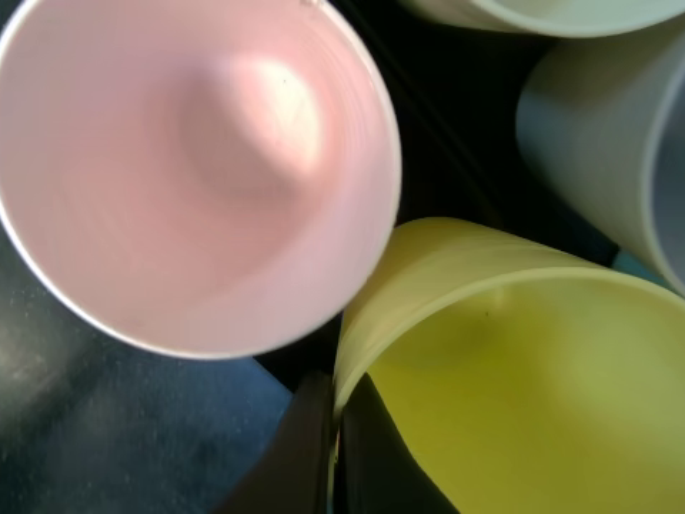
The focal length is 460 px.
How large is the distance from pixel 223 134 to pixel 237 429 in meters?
0.13

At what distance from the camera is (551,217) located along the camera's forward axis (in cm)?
18.4

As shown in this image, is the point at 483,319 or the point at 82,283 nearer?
the point at 82,283

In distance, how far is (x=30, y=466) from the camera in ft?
0.66

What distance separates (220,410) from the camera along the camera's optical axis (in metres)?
0.20

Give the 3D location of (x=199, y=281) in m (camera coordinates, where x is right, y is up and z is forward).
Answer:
(-0.035, -0.006, 0.110)

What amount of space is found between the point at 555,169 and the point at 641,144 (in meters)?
0.05

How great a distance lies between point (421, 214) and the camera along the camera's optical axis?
178 mm

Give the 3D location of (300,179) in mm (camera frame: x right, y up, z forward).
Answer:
(-13, 24, 143)

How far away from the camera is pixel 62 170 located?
92 millimetres

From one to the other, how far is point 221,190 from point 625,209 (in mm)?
106

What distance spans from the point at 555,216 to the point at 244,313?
13.4cm

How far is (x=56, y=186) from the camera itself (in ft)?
0.30

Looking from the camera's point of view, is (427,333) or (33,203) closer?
(33,203)

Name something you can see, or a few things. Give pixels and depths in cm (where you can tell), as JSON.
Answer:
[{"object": "pink cup", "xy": [194, 172]}, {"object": "yellow cup", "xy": [550, 386], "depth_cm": 13.9}]

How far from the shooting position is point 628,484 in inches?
4.37

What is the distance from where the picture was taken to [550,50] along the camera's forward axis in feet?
0.51

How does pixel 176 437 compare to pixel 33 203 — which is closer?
pixel 33 203
